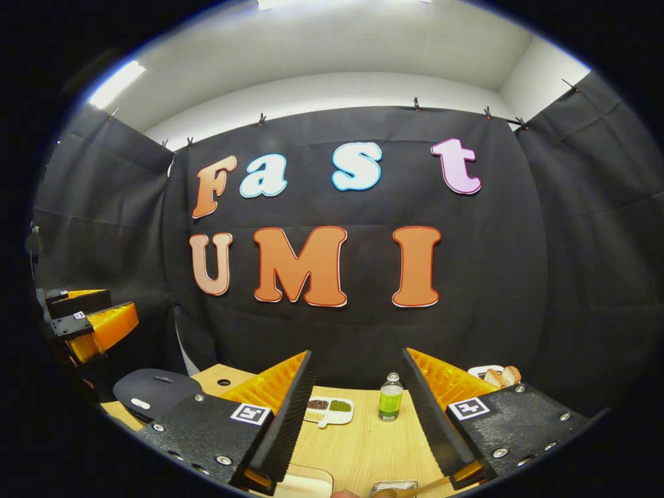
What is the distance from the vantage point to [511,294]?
2.093 feet

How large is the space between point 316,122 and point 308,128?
51mm

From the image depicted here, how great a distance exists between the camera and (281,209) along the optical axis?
0.883 meters

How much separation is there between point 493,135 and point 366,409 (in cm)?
139.9

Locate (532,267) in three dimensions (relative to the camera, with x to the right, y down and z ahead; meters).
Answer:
(0.802, 0.079, 0.620)

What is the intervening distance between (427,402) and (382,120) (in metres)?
1.076

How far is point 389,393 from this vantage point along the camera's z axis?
0.464 metres

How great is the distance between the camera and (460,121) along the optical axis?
0.745 m

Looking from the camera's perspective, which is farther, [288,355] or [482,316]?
[288,355]

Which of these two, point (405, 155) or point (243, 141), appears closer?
point (405, 155)

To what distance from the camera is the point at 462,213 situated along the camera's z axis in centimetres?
71.5

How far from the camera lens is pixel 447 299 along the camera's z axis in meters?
0.710

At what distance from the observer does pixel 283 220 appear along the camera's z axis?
877 mm

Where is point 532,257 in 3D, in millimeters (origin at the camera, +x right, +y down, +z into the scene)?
(808, 34, 622)

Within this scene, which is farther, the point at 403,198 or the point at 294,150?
the point at 294,150

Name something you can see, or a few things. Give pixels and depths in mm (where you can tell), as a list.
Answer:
- green bottle (390, 400): 454 mm
- cooker (153, 391)

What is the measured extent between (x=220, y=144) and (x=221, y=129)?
26.6cm

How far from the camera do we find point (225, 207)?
3.149 ft
